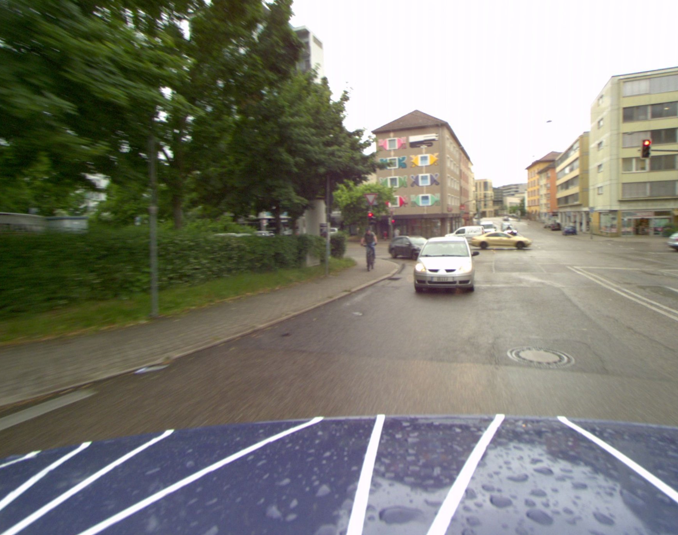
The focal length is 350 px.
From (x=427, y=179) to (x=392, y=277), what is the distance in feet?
121

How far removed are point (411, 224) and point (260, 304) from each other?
42.9m

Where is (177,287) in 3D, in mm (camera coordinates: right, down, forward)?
(-3946, 462, 9478)

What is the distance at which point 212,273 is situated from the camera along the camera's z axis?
1050 centimetres

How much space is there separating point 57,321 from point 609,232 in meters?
52.2

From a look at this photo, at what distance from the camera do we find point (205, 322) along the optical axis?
24.0 feet

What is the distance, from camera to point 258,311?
8.25 m

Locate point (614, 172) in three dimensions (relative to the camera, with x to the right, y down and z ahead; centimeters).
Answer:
(3343, -1140, 3814)

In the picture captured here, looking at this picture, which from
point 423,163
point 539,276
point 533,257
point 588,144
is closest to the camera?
point 539,276

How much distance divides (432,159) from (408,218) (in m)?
8.86

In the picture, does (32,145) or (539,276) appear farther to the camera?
(539,276)

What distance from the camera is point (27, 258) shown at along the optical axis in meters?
6.56

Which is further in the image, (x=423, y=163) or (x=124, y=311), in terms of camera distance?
(x=423, y=163)

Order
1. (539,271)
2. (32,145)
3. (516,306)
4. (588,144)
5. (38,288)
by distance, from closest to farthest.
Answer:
1. (32,145)
2. (38,288)
3. (516,306)
4. (539,271)
5. (588,144)

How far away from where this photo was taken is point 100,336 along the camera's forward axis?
648 cm

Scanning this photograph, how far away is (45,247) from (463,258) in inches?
365

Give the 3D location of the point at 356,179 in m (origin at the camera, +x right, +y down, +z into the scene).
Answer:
(0.85, -3.96, 15.53)

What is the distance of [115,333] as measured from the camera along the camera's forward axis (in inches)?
262

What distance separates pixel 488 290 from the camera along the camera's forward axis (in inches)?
402

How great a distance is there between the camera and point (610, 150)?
126ft

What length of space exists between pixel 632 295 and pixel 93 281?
40.8 feet

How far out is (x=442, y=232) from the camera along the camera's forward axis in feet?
156

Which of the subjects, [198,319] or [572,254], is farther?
[572,254]
